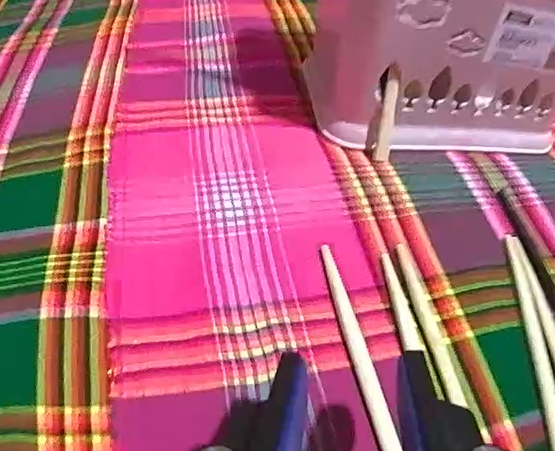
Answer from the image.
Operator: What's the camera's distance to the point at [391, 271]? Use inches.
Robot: approximately 7.3 in
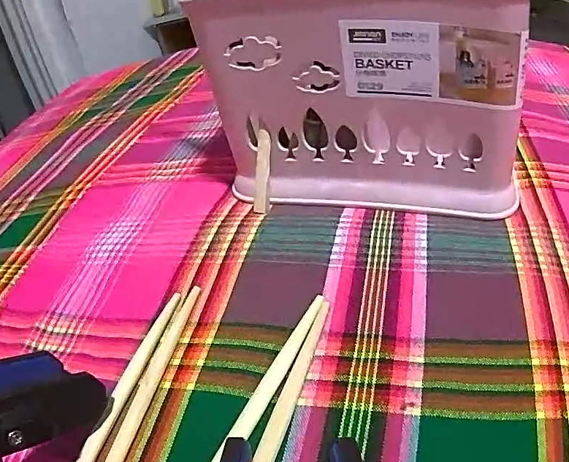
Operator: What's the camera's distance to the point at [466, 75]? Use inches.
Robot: approximately 6.3 in
